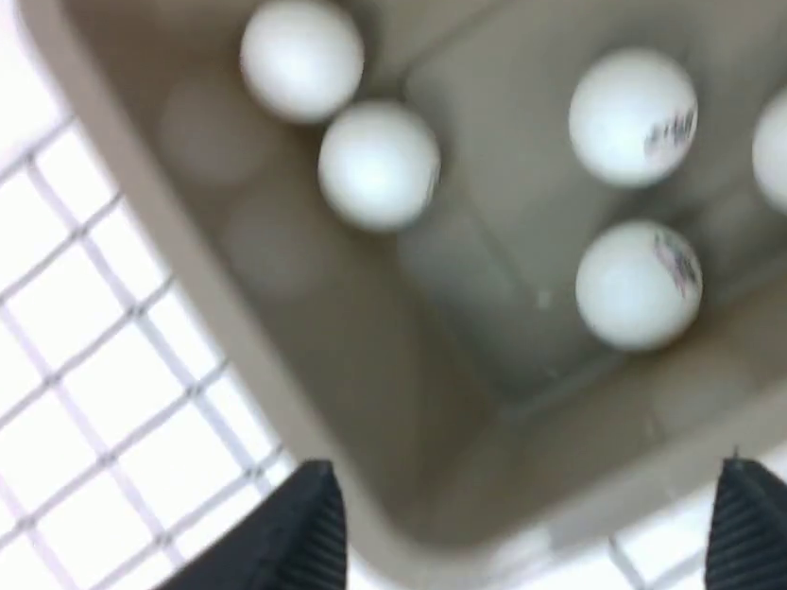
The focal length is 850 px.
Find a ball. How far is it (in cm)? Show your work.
Pixel: (635, 95)
Endpoints: (633, 49), (633, 187)
Apparent size = 187 - 49 = 138 px
Actual size ≈ 4.1 cm
Depth = focal length × actual size / apparent size = 850 × 4.1 / 138 = 25.3 cm
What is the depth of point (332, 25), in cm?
26.1
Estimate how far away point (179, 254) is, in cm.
20.9
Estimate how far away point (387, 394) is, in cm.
25.0
